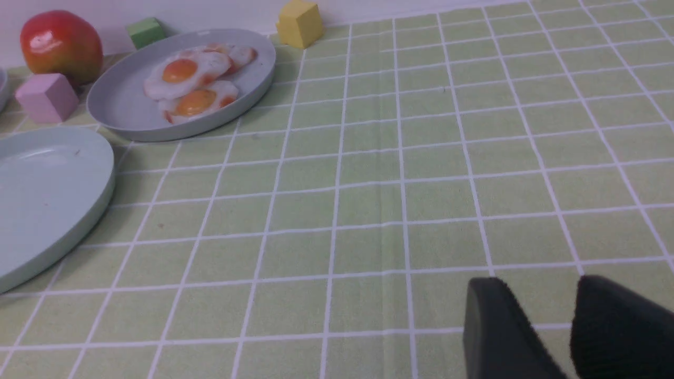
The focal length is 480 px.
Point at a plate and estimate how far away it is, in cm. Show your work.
Position in the image: (120, 107)
Edge pixels: (91, 114), (275, 57)
Size in the image = sqrt((275 - 91)^2 + (114 - 57)^2) = 193 px
True size ≈ 18.2 cm
Distance = focal length * true size / size in the image = 480 * 18.2 / 193 = 45.3 cm
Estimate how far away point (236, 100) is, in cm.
41.6
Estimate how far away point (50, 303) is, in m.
0.31
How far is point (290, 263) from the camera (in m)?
0.30
